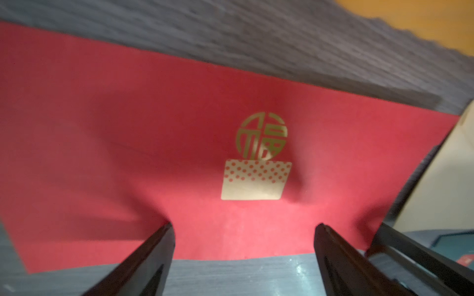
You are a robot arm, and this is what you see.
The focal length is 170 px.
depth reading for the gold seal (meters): 0.078
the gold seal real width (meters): 0.025
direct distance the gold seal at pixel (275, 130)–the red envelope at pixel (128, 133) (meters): 0.063
